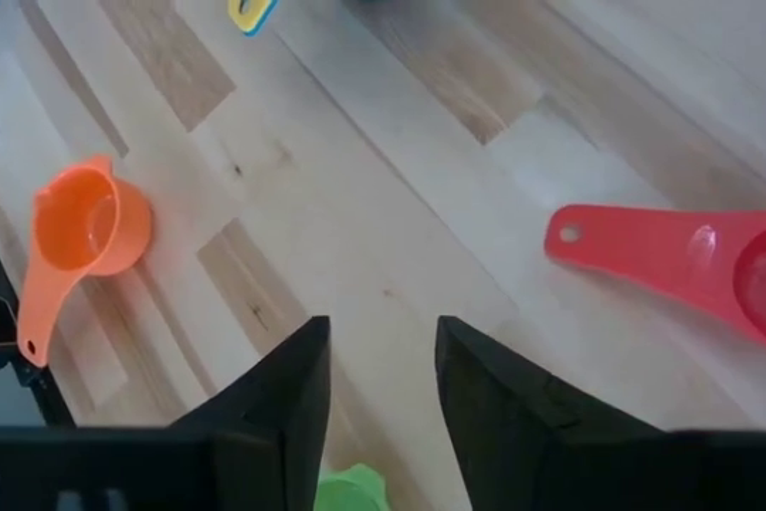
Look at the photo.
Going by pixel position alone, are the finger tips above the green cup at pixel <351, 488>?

yes

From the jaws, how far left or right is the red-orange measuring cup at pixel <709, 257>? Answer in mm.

right: 145 mm

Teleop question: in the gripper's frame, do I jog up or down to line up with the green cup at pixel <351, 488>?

down

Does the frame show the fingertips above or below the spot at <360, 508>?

above

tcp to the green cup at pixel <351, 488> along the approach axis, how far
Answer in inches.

3.1 in

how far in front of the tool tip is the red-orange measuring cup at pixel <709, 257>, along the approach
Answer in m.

0.085 m

